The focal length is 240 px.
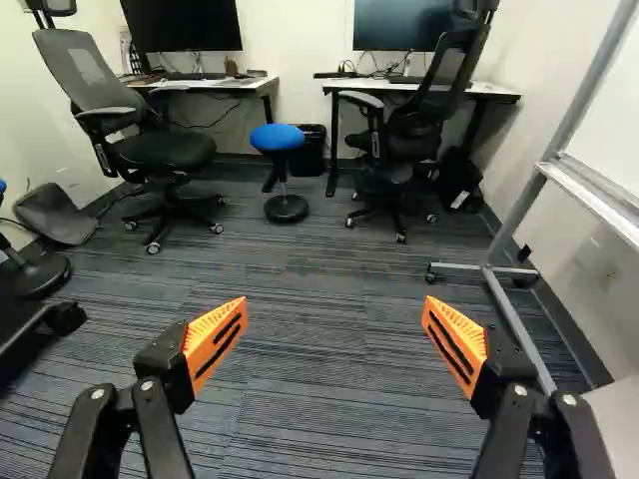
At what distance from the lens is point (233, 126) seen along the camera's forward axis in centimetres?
227.5

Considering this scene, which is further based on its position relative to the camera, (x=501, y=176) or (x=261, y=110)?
(x=261, y=110)

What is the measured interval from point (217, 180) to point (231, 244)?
0.985m

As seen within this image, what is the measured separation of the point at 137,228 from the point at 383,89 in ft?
6.228

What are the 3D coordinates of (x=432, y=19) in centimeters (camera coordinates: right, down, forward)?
(68.9, -152.4, 153.3)

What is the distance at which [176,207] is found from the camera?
1637 mm

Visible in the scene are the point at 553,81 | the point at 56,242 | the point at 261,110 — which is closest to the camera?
the point at 553,81

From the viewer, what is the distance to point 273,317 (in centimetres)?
113.7

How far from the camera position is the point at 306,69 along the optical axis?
193.3 centimetres

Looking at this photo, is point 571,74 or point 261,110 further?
point 261,110

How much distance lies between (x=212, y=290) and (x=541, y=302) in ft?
5.592

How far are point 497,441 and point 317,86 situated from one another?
94.97 inches

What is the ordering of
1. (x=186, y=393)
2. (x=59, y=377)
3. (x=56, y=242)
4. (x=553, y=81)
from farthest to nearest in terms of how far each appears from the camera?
(x=56, y=242)
(x=553, y=81)
(x=59, y=377)
(x=186, y=393)

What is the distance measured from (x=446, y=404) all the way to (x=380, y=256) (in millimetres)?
799

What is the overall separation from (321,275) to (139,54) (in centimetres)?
231.4

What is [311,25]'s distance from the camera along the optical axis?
1768mm

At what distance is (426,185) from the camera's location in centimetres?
217.0

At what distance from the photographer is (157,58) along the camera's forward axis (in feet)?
6.329

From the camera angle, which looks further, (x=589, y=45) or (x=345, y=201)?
(x=345, y=201)

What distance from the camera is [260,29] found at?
5.928 ft

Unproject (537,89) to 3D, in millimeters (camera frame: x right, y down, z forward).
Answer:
(1194, -920, 1319)

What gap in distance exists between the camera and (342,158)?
237.5 centimetres

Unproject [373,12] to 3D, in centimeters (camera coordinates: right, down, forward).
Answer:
(30.2, -157.7, 154.5)
